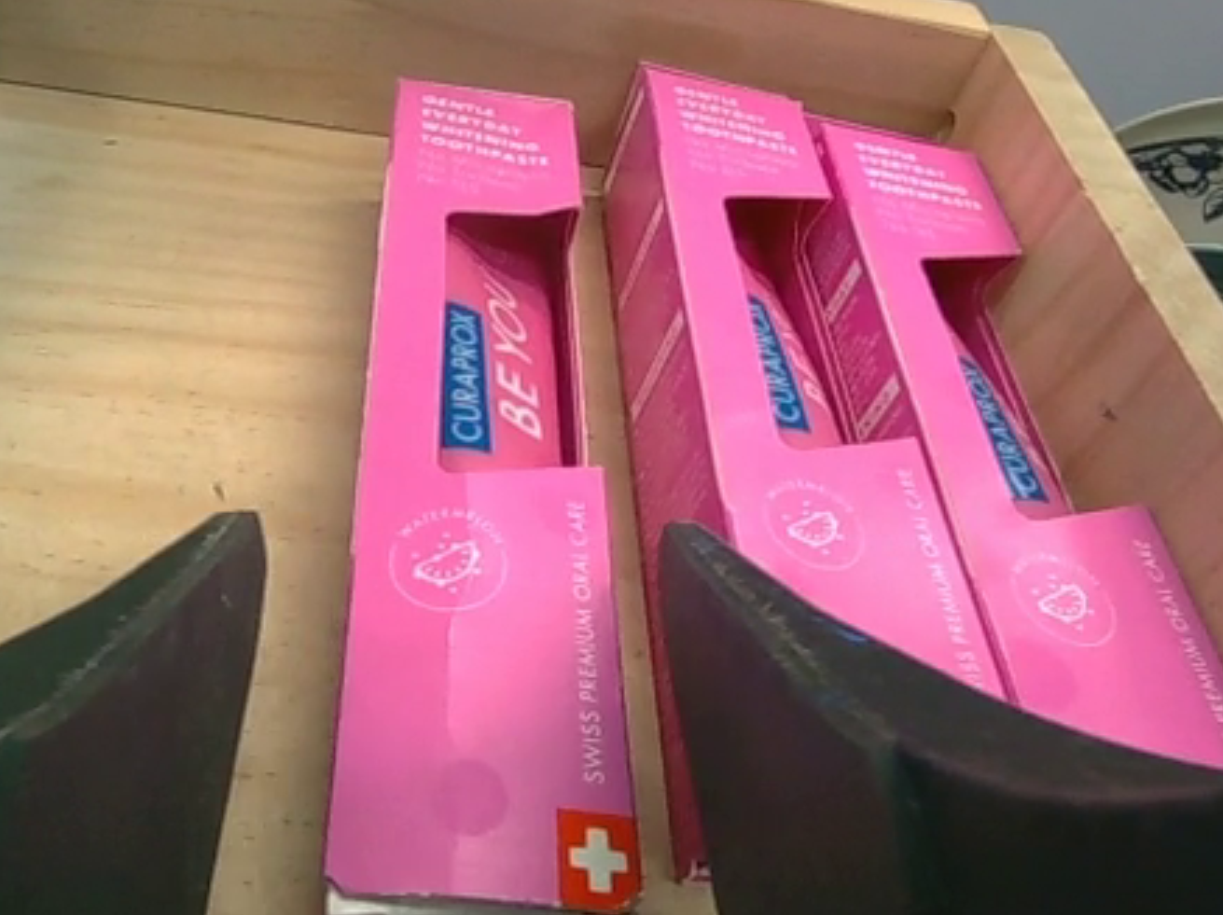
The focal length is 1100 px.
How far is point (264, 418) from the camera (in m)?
0.196
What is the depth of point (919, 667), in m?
0.093
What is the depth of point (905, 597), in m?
0.153
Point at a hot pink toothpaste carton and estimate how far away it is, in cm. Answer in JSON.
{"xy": [479, 807], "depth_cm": 12.3}
